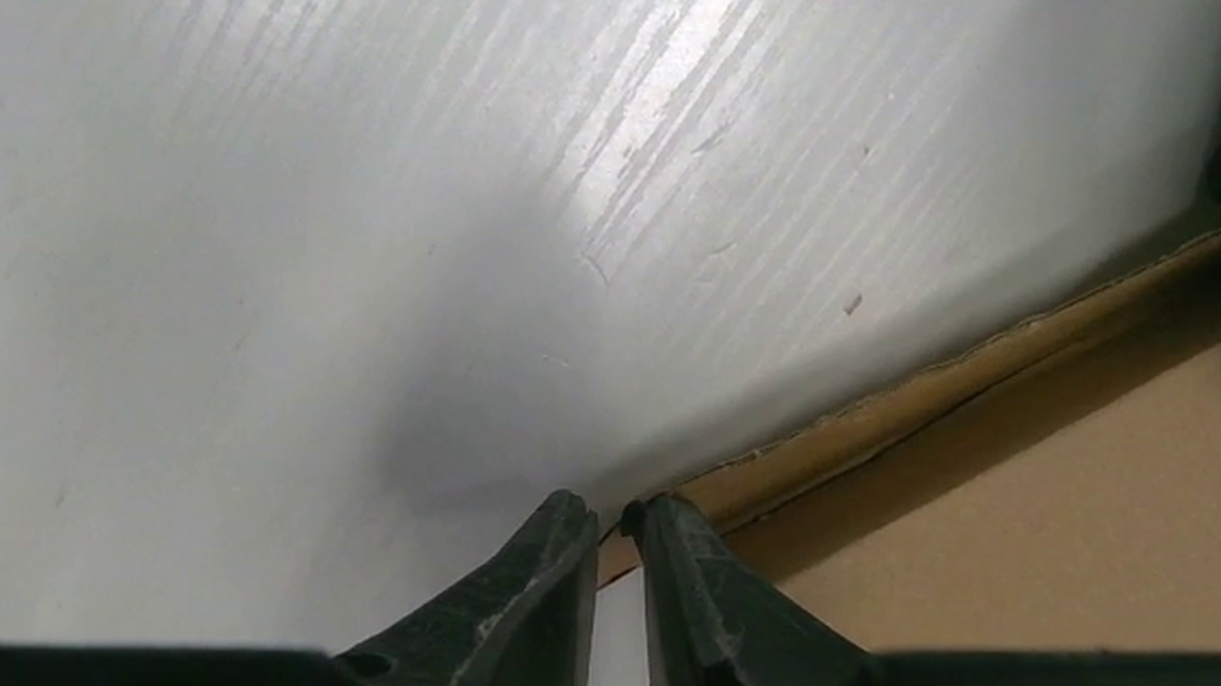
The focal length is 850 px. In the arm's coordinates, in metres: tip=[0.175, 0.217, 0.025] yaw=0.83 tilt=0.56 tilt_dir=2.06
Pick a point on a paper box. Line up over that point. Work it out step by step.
Paper box: pixel (1029, 496)
Spot straight below the gripper: (605, 477)
Gap right in the image ≈ 0.074 m
Gap up in the image ≈ 0.000 m
Image right, in the arm's axes = (cos(yaw), sin(yaw)) = (cos(0.83), sin(0.83)) = (0.675, 0.738)
Image up, in the arm's axes = (-sin(yaw), cos(yaw)) = (-0.738, 0.675)
Move = gap right * image right + gap up * image up = 0.074 * (0.675, 0.738) + 0.000 * (-0.738, 0.675) = (0.050, 0.055) m
Goal = tip + move = (0.175, 0.217) + (0.050, 0.055) = (0.225, 0.272) m
Distance to move = sqrt(0.050^2 + 0.055^2) = 0.074 m
Lined up already (within 0.02 m)? 0.074 >= 0.02, so no
